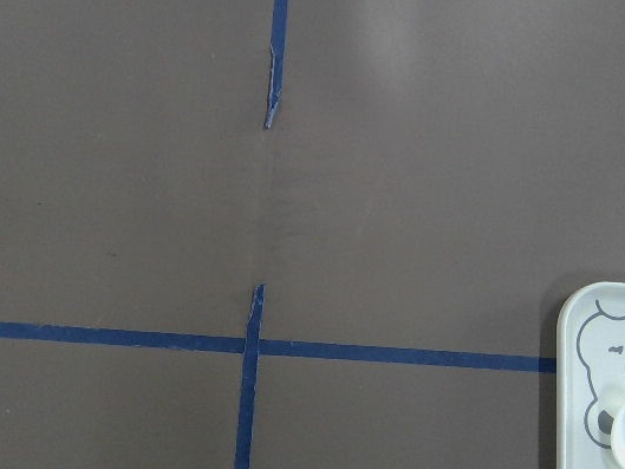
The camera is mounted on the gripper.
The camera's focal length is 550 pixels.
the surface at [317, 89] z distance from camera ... 38.3 cm
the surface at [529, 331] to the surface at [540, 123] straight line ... 14.8 cm
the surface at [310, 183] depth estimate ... 37.4 cm
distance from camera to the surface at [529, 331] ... 37.6 cm
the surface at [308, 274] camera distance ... 36.7 cm
